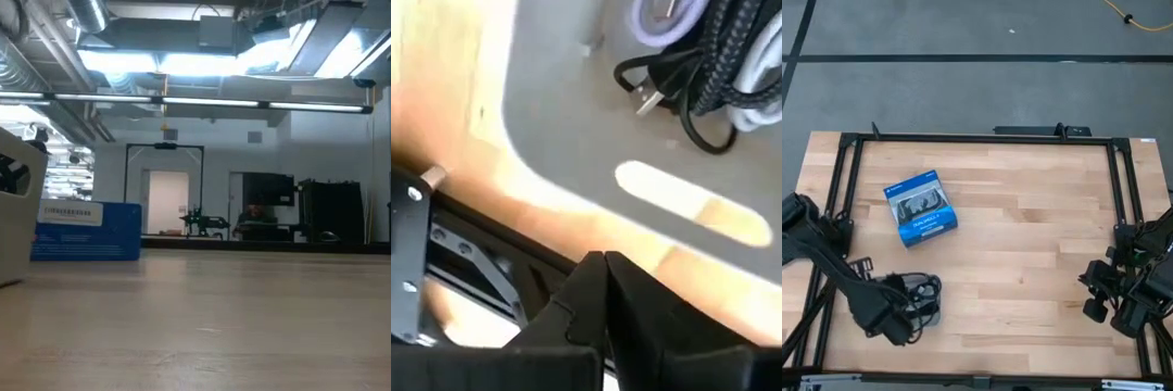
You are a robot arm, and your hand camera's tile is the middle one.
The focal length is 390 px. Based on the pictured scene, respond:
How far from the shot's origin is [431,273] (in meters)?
0.325

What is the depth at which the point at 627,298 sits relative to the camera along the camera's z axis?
0.253 ft

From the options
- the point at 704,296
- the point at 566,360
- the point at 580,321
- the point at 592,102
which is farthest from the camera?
the point at 704,296

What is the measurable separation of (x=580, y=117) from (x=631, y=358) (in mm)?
151

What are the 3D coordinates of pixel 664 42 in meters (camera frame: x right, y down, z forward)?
(0.033, -0.066, 0.170)

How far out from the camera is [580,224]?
0.849 ft

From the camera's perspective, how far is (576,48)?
187 mm

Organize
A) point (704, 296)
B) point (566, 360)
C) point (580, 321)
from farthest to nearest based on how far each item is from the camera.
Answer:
point (704, 296)
point (580, 321)
point (566, 360)

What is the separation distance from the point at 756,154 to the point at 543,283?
163 mm

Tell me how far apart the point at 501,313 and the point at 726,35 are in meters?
0.264

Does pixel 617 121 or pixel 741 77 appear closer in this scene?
pixel 741 77

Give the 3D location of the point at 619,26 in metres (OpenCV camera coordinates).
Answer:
(0.014, -0.076, 0.177)

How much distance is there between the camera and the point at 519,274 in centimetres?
27.2

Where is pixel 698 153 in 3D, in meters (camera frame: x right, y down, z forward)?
(0.057, -0.021, 0.201)

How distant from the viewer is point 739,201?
0.209m

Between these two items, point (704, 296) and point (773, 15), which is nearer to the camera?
point (773, 15)

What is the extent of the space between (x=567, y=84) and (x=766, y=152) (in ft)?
0.336

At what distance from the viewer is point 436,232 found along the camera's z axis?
272 mm

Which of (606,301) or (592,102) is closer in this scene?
(606,301)

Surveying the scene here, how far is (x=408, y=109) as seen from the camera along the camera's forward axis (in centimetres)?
24.7

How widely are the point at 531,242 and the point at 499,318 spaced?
10.8 cm

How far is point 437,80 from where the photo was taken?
228mm

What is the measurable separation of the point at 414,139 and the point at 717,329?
9.72 inches
